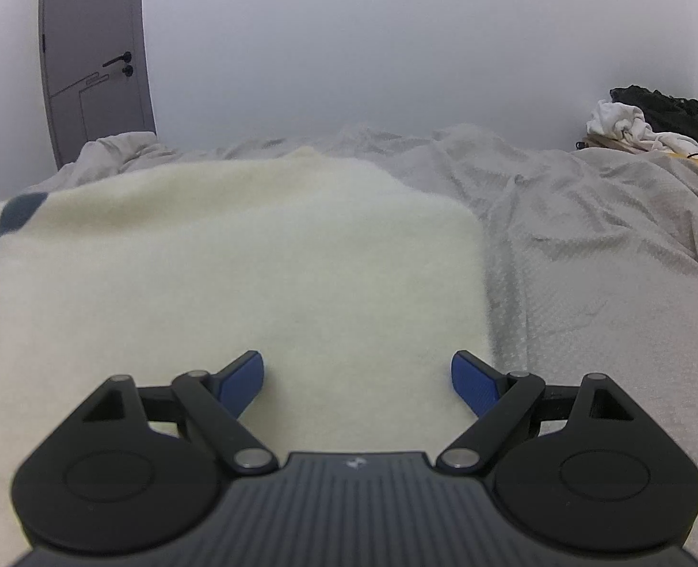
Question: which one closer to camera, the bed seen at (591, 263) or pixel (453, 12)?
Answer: The bed seen at (591, 263).

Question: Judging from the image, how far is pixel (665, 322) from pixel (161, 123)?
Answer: 153.3cm.

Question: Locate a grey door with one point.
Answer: (95, 72)

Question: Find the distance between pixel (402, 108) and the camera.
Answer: 98.5cm.

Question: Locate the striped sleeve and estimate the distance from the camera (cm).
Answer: Not in view.

